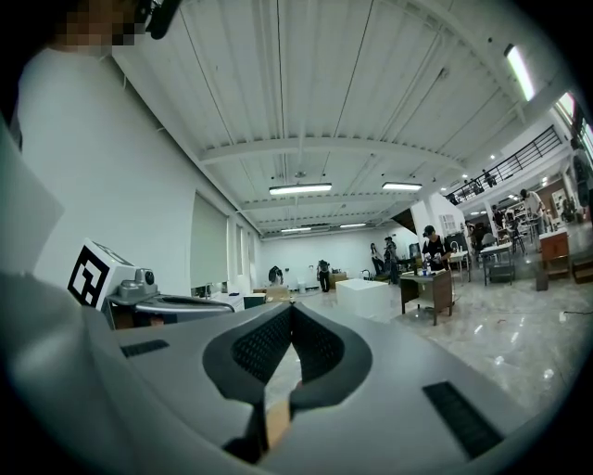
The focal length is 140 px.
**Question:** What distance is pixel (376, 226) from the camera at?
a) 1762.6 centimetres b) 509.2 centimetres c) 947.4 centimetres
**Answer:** b

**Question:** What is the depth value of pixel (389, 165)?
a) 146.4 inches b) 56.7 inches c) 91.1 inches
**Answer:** c

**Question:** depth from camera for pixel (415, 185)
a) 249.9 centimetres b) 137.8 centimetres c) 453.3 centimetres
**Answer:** a

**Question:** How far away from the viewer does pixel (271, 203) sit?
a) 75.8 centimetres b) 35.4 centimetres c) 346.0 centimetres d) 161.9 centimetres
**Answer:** c

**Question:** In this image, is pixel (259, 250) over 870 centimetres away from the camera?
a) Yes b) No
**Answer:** b

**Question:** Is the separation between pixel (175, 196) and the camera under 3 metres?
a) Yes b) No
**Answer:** a

